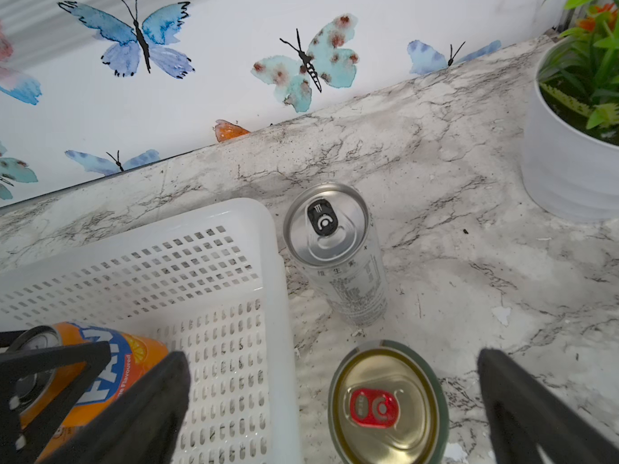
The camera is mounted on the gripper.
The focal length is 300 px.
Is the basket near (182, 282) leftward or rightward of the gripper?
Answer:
left
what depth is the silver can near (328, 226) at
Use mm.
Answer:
about 179 mm
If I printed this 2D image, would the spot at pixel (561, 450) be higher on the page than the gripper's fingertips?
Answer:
no
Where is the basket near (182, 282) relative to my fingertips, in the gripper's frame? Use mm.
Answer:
left by 148 mm / down by 118 mm / forward by 173 mm
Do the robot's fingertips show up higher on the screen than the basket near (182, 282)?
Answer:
no
